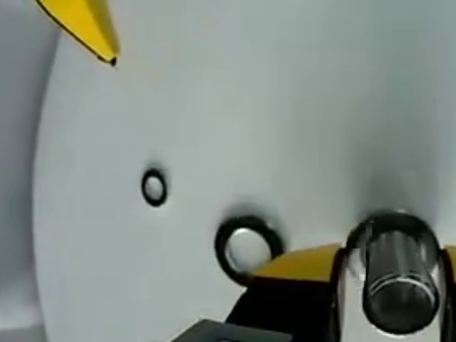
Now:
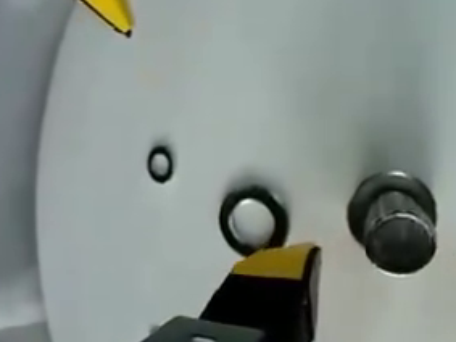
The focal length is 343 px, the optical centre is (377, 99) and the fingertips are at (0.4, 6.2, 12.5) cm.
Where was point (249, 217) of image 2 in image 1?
[245, 247]
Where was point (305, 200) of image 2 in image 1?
[302, 229]
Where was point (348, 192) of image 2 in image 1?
[347, 224]
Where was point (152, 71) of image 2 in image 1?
[143, 93]
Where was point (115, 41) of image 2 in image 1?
[102, 66]
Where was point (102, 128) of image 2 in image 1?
[96, 147]
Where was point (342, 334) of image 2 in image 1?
out of view
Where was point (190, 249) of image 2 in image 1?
[186, 271]
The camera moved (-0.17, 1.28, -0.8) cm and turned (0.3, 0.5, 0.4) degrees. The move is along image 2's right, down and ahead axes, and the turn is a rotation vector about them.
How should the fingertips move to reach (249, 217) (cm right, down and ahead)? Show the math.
Same point in image 1: (245, 247)
Lens distortion: too large to triangulate
Depth ≈ 14.4 cm
Right of the camera ≈ -5.9 cm
Down from the camera ≈ 5.5 cm
Offset = (right, down, depth) - fingertips = (-5.9, 5.5, 14.4) - (0.4, 6.2, 12.5) = (-6.3, -0.7, 1.9) cm
Would closing now pinch that exact spot? no
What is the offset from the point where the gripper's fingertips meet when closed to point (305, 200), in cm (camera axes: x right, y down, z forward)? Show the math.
Same point in image 1: (302, 229)
Lens distortion: too large to triangulate
Depth ≈ 14.6 cm
Right of the camera ≈ -3.2 cm
Down from the camera ≈ 4.5 cm
Offset = (right, down, depth) - fingertips = (-3.2, 4.5, 14.6) - (0.4, 6.2, 12.5) = (-3.6, -1.7, 2.1) cm
Would closing now pinch that exact spot? no
